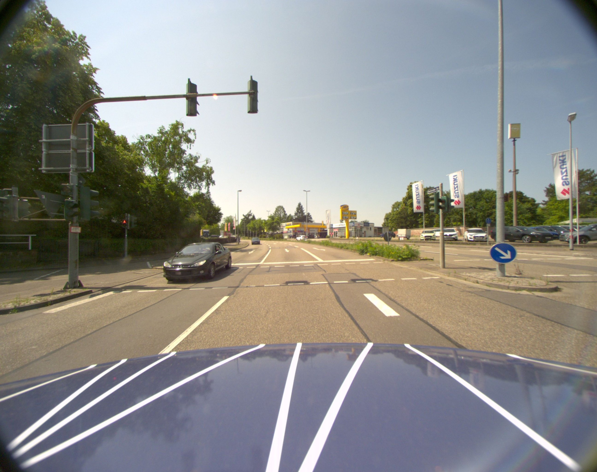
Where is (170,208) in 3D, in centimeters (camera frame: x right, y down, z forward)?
(-1251, -290, 2033)

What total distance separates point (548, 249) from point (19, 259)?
119ft

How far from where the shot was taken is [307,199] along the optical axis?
4163 centimetres

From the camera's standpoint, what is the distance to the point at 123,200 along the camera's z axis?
16.7 metres

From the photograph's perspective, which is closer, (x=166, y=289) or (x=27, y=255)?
(x=166, y=289)

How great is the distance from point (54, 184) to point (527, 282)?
24631 mm

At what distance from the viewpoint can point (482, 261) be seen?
11.0m

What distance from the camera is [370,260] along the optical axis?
1299 centimetres

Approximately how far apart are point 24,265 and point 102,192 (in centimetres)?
705

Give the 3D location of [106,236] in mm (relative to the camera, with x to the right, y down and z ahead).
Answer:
(-15244, -134, 16520)

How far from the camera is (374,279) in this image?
7506mm

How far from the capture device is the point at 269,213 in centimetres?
7546

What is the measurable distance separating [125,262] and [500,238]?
34.7 m

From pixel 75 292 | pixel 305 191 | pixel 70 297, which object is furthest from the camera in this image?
pixel 305 191

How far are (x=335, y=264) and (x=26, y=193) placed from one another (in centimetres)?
2278

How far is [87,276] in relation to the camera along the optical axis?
9789 millimetres

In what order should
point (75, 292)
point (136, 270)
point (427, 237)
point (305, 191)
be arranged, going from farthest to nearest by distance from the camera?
point (305, 191)
point (427, 237)
point (136, 270)
point (75, 292)

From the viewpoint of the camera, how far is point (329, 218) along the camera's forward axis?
2249 inches

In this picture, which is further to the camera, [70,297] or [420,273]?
[420,273]

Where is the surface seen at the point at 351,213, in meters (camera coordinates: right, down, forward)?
(12.29, -5.86, 49.43)

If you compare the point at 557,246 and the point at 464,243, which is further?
the point at 464,243

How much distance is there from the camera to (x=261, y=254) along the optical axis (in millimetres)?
19844

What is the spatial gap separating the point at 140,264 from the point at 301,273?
494 inches
